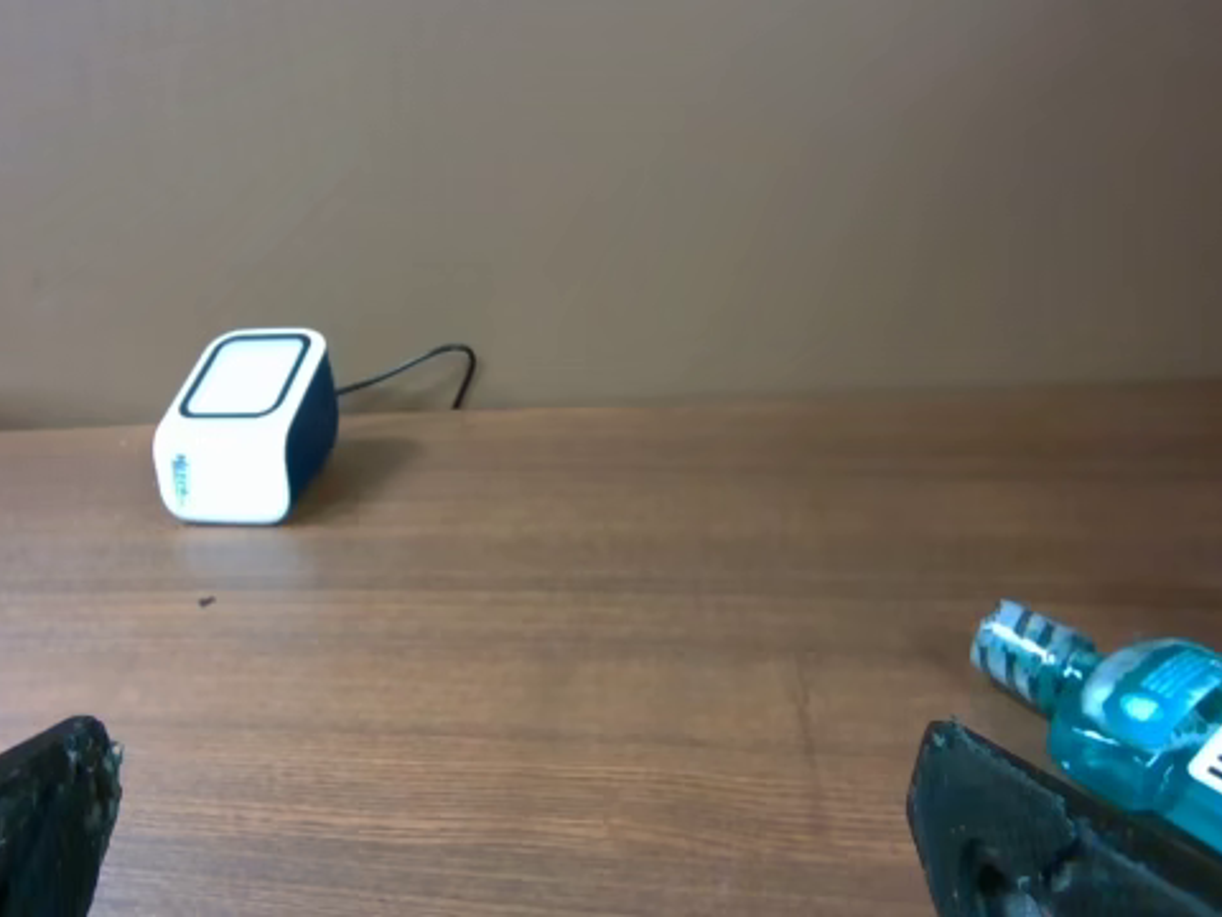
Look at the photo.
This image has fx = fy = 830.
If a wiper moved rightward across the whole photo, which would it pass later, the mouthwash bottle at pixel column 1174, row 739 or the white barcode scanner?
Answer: The mouthwash bottle
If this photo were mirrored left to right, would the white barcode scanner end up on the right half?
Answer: Yes
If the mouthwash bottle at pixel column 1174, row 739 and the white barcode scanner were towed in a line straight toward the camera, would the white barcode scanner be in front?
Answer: No
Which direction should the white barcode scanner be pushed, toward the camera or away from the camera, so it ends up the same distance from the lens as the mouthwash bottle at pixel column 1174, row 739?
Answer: Toward the camera
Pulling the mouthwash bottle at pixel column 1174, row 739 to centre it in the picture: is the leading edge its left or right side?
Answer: Left
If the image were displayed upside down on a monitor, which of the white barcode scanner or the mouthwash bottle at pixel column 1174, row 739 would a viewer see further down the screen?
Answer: The white barcode scanner
